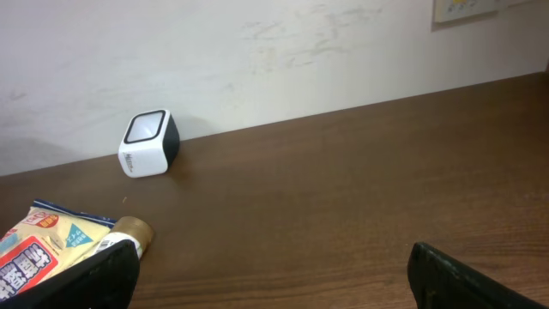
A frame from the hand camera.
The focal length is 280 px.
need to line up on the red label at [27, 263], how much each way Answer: 9.9 inches left, 5.8 inches down.
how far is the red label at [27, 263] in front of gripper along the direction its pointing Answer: 5.4 inches.
